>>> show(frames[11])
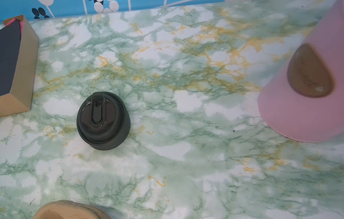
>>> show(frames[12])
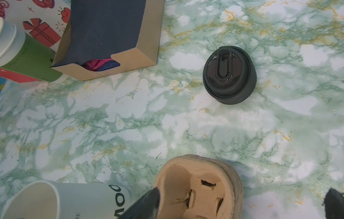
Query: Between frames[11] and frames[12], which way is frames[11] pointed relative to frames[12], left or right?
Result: right
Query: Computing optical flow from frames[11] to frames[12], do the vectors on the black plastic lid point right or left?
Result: right
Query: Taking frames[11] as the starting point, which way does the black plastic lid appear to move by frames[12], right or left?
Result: right
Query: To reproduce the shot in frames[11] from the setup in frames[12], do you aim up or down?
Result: up
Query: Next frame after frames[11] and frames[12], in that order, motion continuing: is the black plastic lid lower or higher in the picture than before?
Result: higher
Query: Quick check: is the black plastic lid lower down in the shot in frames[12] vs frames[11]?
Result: no
